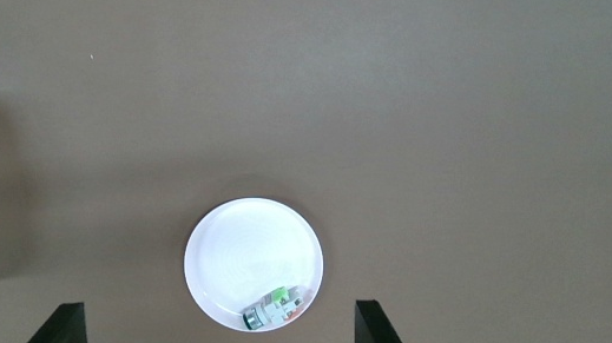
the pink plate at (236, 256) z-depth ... 0.616 m
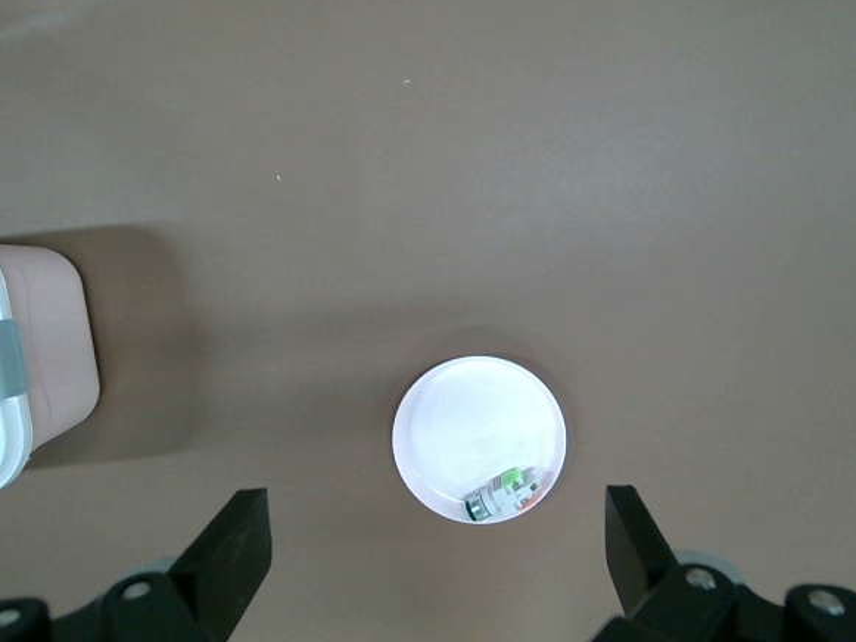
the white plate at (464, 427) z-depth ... 0.614 m
